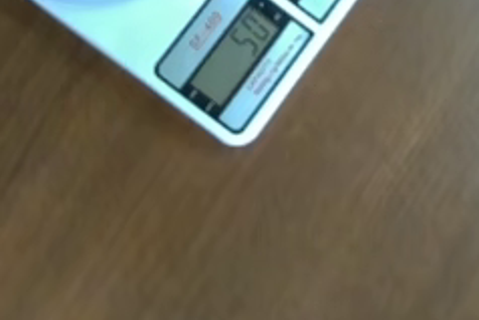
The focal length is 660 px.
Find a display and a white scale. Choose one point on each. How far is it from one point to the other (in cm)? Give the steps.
Display: pixel (250, 35), depth ~ 34.3 cm
White scale: pixel (216, 17), depth ~ 34.1 cm
Gap across the image ~ 2.0 cm
Depth gap = 34.3 - 34.1 = 0.2 cm
Total distance = sqrt(gap across the image**2 + depth gap**2) = sqrt(2.0**2 + 0.2**2) = 2.0 cm
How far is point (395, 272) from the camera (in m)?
0.338
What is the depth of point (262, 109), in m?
0.338
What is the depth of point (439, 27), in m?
0.365
